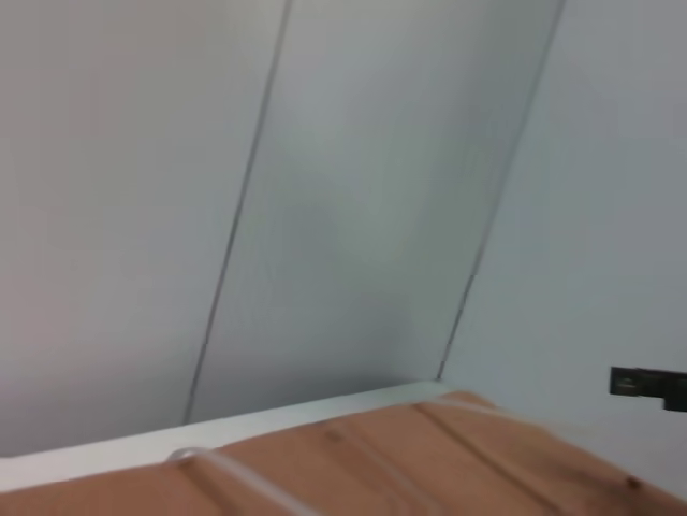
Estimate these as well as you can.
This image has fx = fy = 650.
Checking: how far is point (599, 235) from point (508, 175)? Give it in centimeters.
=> 15.3 centimeters.
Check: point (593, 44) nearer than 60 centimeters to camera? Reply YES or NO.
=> NO.
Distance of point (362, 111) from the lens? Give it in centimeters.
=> 74.9 centimeters.
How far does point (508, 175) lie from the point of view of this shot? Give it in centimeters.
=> 91.7 centimeters.
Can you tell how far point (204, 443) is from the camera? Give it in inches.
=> 26.1 inches.
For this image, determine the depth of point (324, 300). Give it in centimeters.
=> 81.4 centimeters.
